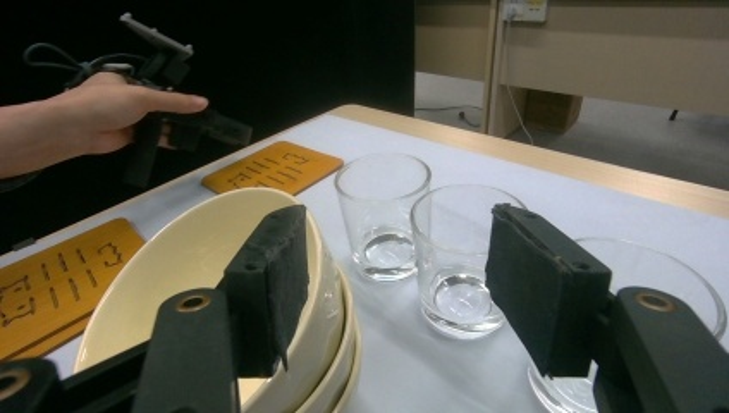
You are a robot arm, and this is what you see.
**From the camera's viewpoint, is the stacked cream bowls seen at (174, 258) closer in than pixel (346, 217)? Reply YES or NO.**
YES

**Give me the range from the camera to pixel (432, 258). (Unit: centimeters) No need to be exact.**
22

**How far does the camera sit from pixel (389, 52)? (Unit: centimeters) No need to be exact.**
153

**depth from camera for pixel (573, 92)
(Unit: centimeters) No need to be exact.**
151

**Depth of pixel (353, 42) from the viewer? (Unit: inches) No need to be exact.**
62

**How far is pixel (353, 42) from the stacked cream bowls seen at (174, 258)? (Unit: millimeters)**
1566

